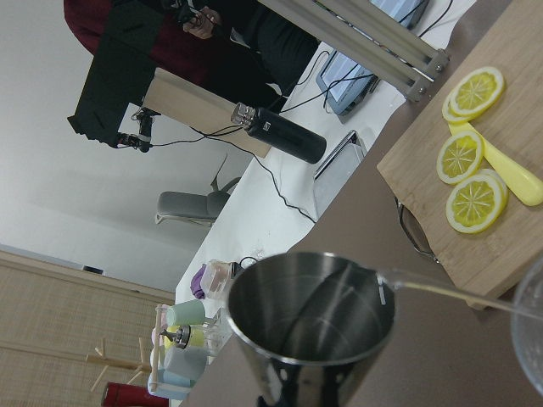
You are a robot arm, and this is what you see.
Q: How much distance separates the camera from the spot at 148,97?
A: 108.9 centimeters
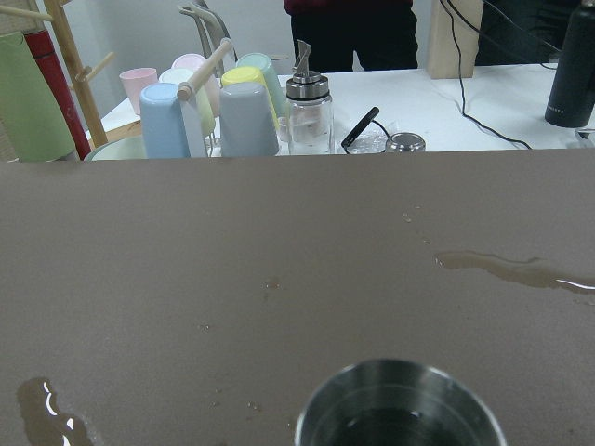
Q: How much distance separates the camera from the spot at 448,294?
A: 29.6 centimeters
